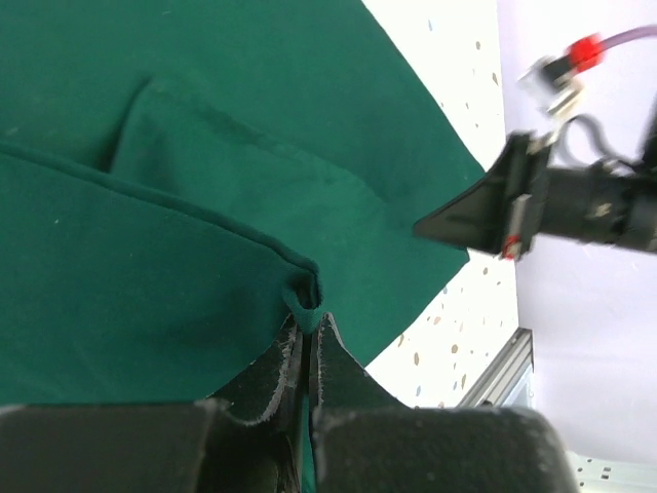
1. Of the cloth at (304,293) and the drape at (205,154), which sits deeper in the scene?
drape
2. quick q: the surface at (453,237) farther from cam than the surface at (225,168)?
Yes
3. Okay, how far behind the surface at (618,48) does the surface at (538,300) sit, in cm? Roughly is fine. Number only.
21
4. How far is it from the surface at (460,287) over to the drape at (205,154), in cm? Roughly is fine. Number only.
42
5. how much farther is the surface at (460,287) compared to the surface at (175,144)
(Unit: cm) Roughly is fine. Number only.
31
